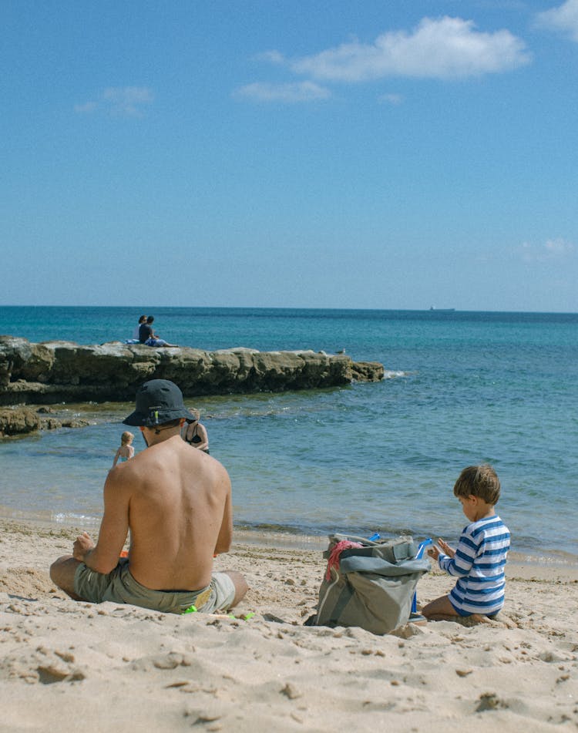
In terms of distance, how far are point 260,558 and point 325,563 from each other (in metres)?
0.66

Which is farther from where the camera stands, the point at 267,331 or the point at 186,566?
the point at 267,331

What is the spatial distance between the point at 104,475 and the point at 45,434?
428cm

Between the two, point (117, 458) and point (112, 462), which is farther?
point (112, 462)

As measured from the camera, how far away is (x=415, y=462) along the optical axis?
486 inches

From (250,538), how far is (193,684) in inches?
220

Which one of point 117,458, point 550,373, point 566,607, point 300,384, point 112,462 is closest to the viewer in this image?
point 566,607

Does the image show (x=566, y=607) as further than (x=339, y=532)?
No

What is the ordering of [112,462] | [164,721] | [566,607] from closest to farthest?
[164,721] → [566,607] → [112,462]

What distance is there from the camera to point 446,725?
269 centimetres

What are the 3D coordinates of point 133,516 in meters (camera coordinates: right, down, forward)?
(-0.84, 0.81, 3.96)

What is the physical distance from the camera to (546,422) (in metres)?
17.2

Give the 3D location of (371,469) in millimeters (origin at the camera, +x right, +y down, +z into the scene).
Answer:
(1339, 1657, 11859)

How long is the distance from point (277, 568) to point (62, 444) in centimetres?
812

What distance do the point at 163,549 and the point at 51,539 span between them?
4116mm

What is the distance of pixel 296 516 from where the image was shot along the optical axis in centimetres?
922

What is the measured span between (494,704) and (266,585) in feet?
11.3

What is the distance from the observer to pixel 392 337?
2702 inches

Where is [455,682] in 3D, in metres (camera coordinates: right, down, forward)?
(0.71, 1.35, 3.14)

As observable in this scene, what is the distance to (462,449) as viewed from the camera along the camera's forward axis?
1362 centimetres

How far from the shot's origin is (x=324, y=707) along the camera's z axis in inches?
110

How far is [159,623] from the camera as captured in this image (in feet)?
12.3

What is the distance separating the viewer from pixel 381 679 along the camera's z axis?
10.3 feet
